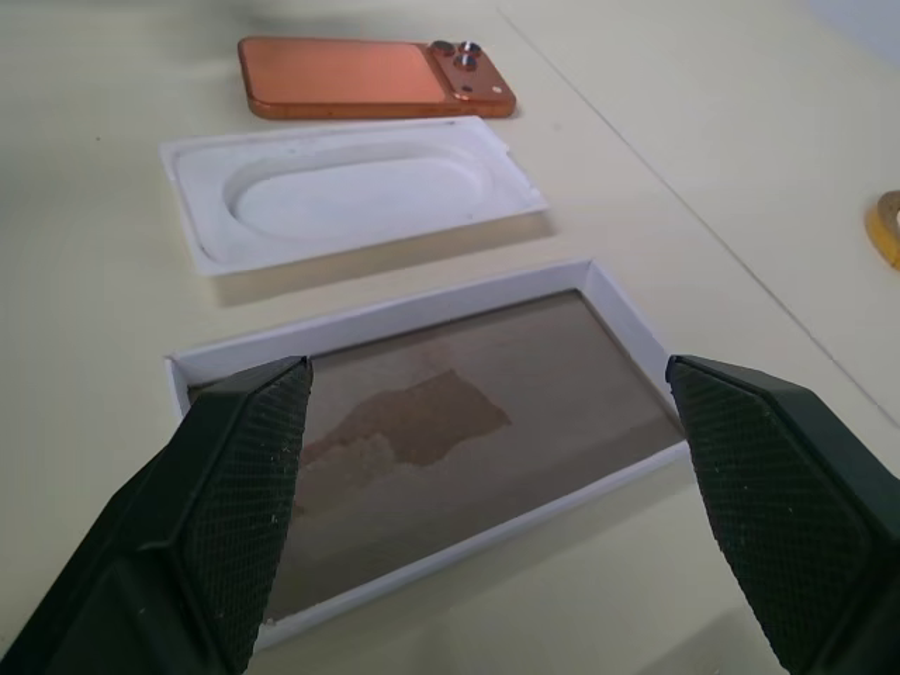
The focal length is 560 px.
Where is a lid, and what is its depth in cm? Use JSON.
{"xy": [304, 193], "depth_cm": 27.3}
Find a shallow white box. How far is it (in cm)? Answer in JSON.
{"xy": [319, 336], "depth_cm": 21.2}
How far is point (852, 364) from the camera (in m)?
0.274
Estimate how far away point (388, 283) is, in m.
0.247
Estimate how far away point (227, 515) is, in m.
0.065
